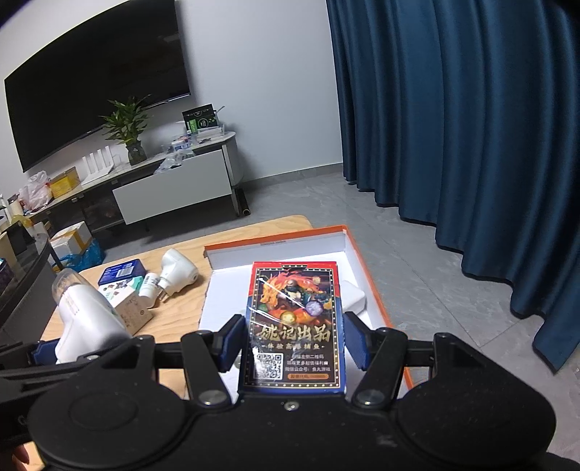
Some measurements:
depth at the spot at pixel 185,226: 1419 millimetres
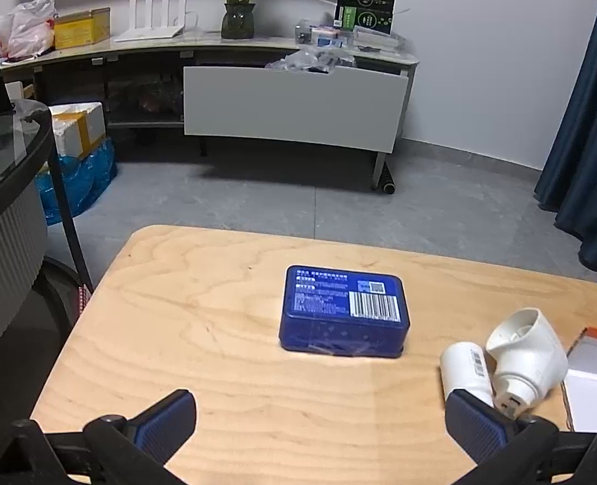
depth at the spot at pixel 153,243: 351 millimetres
